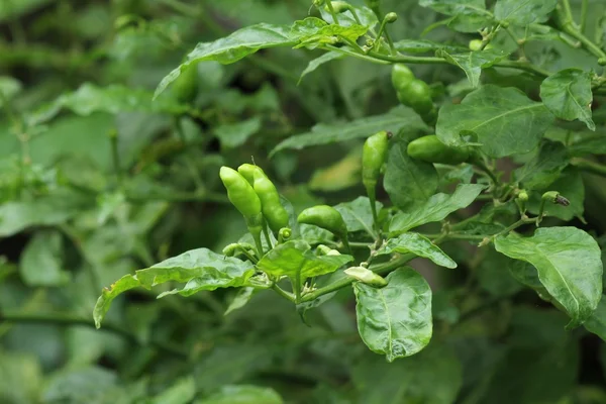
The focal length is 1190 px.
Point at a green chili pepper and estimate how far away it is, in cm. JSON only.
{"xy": [374, 166], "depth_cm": 52.4}
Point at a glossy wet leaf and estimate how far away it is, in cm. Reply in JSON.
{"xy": [180, 271], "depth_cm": 47.1}
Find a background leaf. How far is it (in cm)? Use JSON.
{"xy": [435, 208], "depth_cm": 49.9}
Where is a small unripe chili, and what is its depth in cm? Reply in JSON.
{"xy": [270, 202], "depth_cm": 48.9}
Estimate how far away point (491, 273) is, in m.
0.691
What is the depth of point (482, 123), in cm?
51.5
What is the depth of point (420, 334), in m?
0.458
